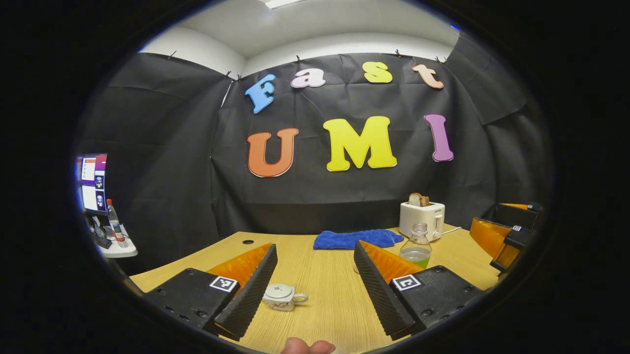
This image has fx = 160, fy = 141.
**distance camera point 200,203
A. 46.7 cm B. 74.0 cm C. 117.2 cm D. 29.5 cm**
B.

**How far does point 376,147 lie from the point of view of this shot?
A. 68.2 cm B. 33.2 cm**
A.

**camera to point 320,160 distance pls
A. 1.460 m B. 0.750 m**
B.

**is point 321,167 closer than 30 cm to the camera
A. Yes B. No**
B.

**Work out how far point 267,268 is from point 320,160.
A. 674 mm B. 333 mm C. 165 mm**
A.

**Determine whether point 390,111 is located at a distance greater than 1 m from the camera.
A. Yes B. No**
B.

